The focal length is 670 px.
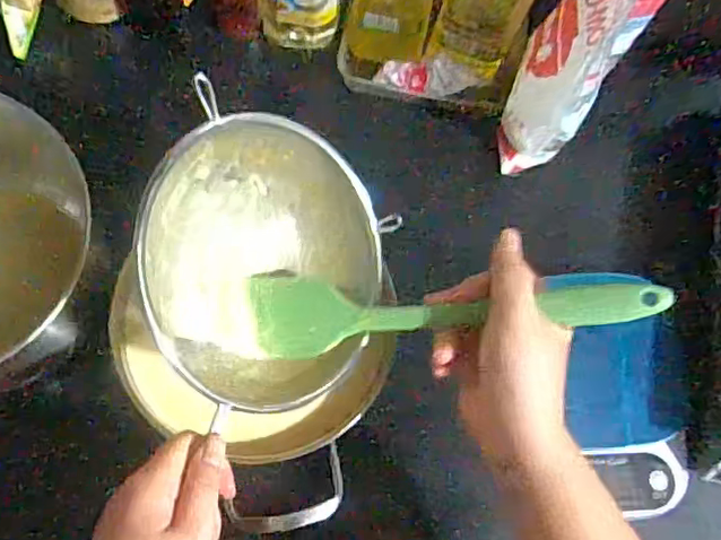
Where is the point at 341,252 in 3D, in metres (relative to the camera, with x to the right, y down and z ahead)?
(-0.016, -0.010, 0.469)

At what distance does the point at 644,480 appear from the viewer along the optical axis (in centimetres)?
56.2

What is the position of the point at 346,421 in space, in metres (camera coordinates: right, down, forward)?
(-0.013, 0.111, 0.478)

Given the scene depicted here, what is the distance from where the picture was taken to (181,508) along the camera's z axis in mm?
325

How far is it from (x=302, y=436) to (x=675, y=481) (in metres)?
0.312

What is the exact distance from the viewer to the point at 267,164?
0.445 metres

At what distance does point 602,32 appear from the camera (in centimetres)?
54.1

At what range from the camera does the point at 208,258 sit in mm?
440

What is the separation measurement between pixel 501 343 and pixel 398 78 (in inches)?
13.01

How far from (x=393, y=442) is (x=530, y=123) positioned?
30.2 centimetres

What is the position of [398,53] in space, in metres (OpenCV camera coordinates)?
(0.030, -0.196, 0.634)

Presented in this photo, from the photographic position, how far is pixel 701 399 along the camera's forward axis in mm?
605

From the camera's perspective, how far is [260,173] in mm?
446

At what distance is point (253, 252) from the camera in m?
0.460

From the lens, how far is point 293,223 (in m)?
0.467

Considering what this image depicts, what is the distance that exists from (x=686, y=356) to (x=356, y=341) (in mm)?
338

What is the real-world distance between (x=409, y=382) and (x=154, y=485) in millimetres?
197
